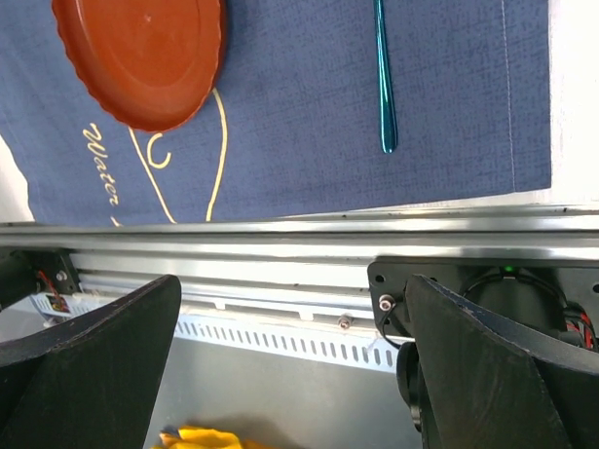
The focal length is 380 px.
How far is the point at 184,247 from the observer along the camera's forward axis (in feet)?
1.300

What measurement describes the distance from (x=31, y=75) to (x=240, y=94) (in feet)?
0.817

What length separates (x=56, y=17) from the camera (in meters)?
0.316

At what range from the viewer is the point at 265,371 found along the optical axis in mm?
419

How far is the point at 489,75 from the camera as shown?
0.708 ft

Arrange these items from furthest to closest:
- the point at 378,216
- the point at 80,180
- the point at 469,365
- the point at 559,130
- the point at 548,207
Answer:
the point at 80,180 → the point at 378,216 → the point at 548,207 → the point at 559,130 → the point at 469,365

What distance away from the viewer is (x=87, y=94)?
36.2 centimetres

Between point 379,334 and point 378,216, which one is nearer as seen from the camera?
point 378,216

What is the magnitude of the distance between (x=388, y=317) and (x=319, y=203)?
0.111 m

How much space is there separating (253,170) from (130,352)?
22.5 centimetres

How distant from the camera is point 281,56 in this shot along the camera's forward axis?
264 millimetres

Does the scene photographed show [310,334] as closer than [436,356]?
No

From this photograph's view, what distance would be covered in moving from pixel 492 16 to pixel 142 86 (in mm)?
266

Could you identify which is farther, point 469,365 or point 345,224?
point 345,224

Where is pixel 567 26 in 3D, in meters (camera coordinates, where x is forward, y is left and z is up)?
(0.195, -0.138, 0.102)

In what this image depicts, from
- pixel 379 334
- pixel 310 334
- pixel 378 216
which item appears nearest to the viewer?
pixel 378 216

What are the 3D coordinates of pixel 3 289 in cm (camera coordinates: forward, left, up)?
(49.1, 38.4, -8.5)

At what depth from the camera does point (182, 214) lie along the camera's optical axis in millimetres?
367

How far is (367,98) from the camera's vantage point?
0.253m

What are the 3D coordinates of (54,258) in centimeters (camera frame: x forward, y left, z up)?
(50.2, 32.5, -4.5)

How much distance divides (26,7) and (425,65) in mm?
361

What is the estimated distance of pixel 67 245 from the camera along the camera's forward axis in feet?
1.608

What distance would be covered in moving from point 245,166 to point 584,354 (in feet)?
0.894
